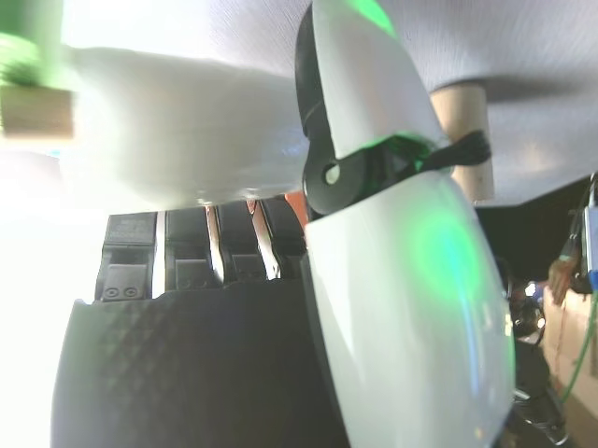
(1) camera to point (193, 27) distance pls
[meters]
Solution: It's roughly 0.115 m from the lens.
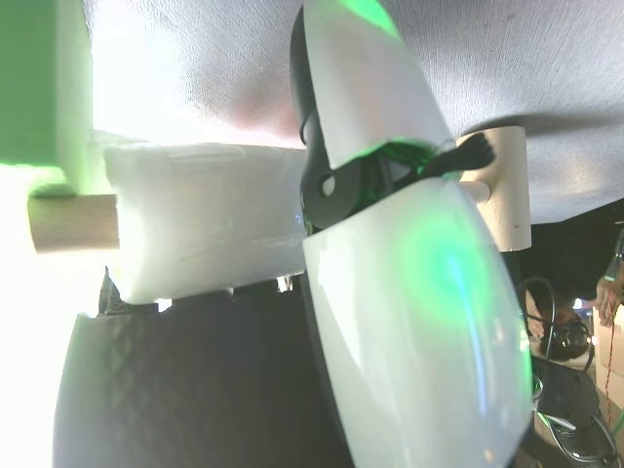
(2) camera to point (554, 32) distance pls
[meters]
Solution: It's roughly 0.099 m from the lens.
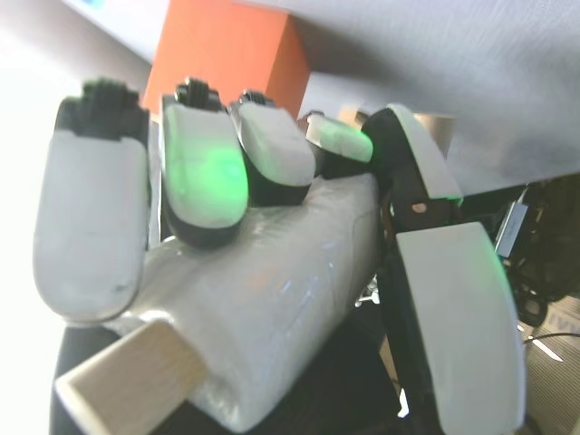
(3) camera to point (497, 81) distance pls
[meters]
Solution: It's roughly 0.199 m from the lens.
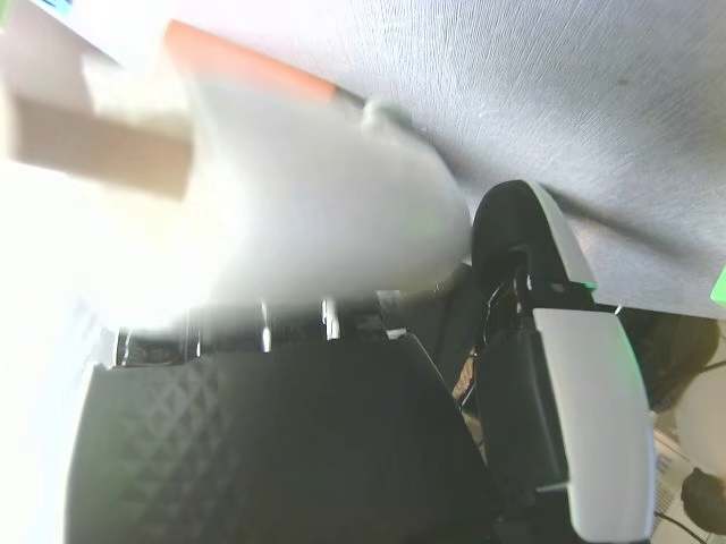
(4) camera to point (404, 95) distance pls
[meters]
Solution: It's roughly 0.153 m from the lens.
